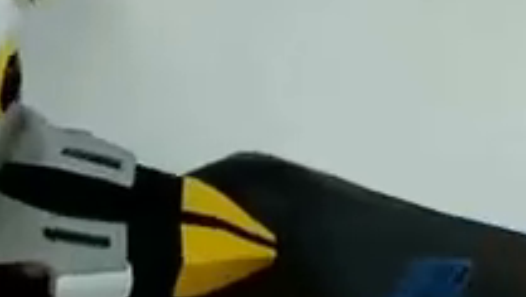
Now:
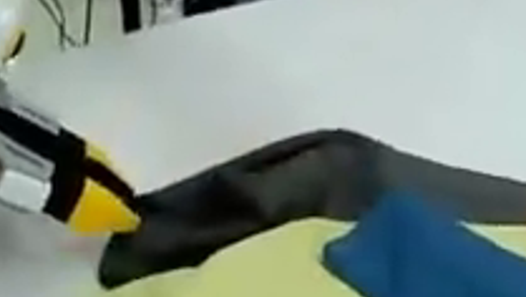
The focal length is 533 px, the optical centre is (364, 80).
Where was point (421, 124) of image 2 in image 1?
[403, 121]
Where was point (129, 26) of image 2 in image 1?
out of view
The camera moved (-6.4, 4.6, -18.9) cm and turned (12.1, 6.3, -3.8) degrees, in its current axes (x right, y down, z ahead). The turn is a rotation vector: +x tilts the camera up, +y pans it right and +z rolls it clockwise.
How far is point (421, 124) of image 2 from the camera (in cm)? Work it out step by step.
Match in image 1: (403, 121)
Lens distortion: small
Corrected for the turn = (403, 121) rotated by (-12.1, -6.3, 3.8) degrees = (338, 238)
Parallax in y = 238 - 124 = 114 px
Pixels from centre = 238 - 80 = 158 px
Depth = (focal length · move down - pixels from centre · move ahead) / parallax = (533 · 4.6 - 158 · (-18.9)) / 114 = (2451.8 - (-2986.2)) / 114 = 5438 / 114 = 47.7 cm
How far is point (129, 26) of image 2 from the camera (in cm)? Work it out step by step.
Match in image 1: out of view, so can't triangulate
Depth ≈ 84.0 cm
